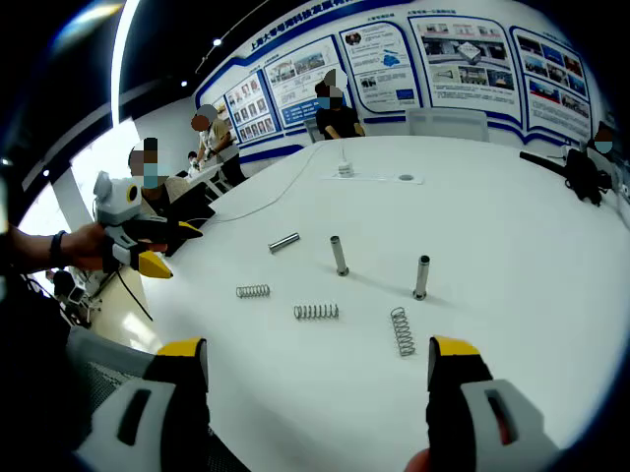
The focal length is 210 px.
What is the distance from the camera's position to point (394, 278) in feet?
0.810

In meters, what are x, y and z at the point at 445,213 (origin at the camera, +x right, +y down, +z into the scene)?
(0.226, -0.054, 0.319)

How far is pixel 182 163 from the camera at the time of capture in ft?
12.031

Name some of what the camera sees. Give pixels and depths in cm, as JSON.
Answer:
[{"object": "spring", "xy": [403, 331], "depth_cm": 18.4}, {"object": "upright pin", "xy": [422, 278], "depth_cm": 19.3}]

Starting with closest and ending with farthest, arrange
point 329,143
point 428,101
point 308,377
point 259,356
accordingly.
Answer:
point 308,377, point 259,356, point 329,143, point 428,101

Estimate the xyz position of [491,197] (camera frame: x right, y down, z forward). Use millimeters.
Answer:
(367, -99, 319)

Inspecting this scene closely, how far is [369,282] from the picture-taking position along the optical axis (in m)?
0.253

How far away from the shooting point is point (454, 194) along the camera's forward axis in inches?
14.25

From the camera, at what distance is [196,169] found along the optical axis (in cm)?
221.3

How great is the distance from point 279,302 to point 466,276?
0.809 ft

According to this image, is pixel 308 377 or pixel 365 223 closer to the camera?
pixel 308 377

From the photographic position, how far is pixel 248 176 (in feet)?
12.786

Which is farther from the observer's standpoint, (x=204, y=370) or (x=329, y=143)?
(x=329, y=143)

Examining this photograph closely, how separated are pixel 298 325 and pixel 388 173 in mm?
456

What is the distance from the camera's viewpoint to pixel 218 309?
28.0 centimetres

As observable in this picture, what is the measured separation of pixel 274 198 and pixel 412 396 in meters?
0.559

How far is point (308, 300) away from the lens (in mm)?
257

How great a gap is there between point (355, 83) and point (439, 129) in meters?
1.522
